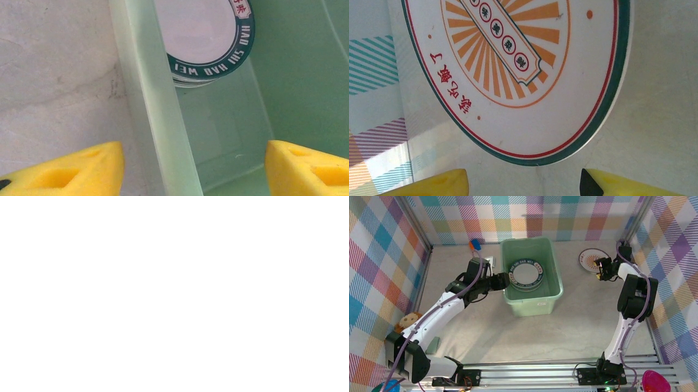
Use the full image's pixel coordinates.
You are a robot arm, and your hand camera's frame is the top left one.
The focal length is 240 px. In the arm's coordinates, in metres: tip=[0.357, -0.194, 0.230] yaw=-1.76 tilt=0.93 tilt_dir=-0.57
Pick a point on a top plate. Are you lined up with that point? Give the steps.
Top plate: at (199, 13)
Going straight down, the gripper lands at: (176, 155)
Error right in the picture ≈ 0.086 m
Error up in the picture ≈ 0.180 m
Picture right, in the arm's axes = (cos(yaw), sin(yaw)) = (cos(-1.76), sin(-1.76)) = (-0.188, -0.982)
Picture up, in the arm's axes = (-sin(yaw), cos(yaw)) = (0.982, -0.188)
Move = error right * picture right + error up * picture up = 0.086 * (-0.188, -0.982) + 0.180 * (0.982, -0.188) = (0.161, -0.118) m
Target = tip + move = (0.357, -0.194) + (0.161, -0.118) = (0.518, -0.312) m
Length of the move = sqrt(0.161^2 + (-0.118)^2) = 0.200 m
Lined up (within 0.02 m)? 0.200 >= 0.02, so no
